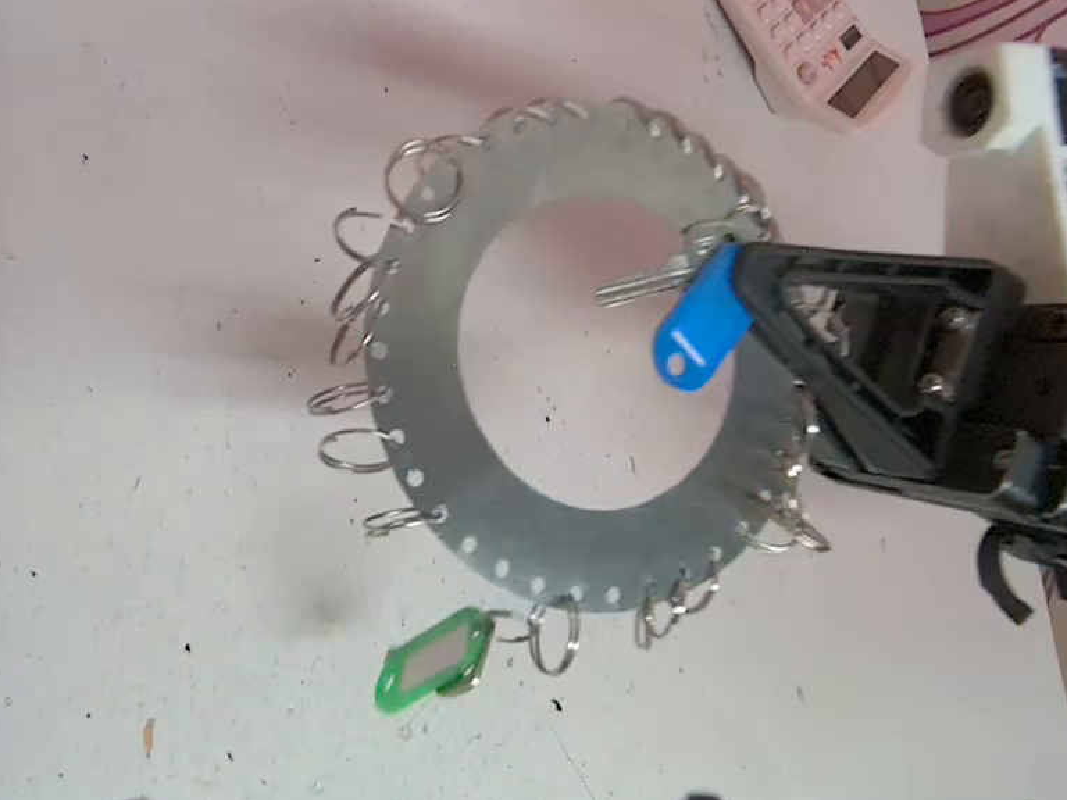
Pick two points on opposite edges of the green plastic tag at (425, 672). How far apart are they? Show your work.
Physical size ≈ 4.8 cm
Edge pixels: (375, 703), (494, 631)
Size in the image = √((494 - 375)² + (703 - 631)²) = 139 px
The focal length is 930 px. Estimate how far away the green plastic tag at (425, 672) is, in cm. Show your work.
Depth = focal length · physical size / size in the image = 930 · 4.8 / 139 = 32.1 cm
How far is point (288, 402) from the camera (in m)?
0.339
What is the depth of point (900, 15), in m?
0.752
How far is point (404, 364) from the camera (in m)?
0.264
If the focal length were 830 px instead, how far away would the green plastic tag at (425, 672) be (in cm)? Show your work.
Depth = focal length · physical size / size in the image = 830 · 4.8 / 139 = 28.7 cm
